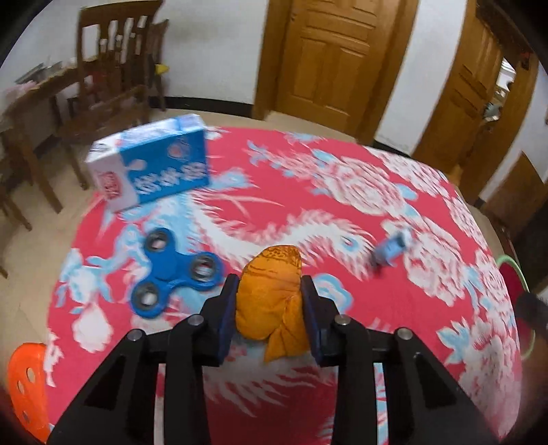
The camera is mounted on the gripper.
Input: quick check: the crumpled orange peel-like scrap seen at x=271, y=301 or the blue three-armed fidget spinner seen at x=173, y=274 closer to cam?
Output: the crumpled orange peel-like scrap
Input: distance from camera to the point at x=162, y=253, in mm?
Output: around 138 mm
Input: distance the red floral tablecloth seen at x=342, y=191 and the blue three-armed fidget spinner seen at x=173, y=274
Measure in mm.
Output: around 187 mm
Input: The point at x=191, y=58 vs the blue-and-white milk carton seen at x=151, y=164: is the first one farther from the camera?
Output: yes
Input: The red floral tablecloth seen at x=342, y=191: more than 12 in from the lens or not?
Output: no
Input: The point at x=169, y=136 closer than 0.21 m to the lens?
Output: yes
